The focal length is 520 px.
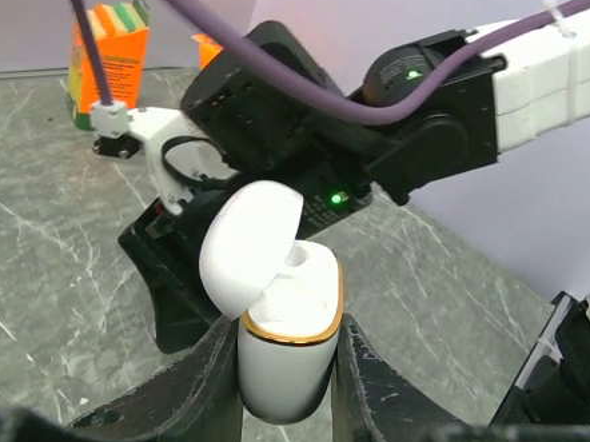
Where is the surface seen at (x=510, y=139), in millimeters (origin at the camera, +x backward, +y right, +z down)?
(-290, 120, -45)

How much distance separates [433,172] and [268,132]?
93 mm

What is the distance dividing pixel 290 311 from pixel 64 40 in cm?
78.1

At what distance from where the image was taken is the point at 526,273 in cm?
79.7

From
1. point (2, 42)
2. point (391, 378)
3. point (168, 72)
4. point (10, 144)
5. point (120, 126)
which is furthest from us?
point (168, 72)

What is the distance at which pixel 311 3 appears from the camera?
90.4cm

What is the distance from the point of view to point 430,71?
0.930 ft

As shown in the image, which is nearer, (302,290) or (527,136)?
(302,290)

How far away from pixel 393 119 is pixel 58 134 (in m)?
0.51

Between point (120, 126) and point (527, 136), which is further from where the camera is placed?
point (120, 126)

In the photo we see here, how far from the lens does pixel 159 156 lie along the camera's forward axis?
33.6 cm

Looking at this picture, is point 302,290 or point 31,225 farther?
point 31,225

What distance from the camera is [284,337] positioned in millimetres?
105

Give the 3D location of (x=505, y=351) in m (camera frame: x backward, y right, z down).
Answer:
(-0.612, 0.255, 0.158)

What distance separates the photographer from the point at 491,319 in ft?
2.15

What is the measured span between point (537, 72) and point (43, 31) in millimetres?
681

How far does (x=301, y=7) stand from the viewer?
91.9 cm

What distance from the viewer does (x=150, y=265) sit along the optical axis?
0.34 meters

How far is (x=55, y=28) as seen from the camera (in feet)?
2.44

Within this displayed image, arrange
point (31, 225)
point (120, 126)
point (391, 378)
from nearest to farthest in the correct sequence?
point (391, 378) → point (120, 126) → point (31, 225)

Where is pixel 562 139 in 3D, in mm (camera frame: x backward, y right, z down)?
(-718, 372, -113)

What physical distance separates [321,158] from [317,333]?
0.679 feet

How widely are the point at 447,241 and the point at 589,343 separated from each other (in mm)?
331
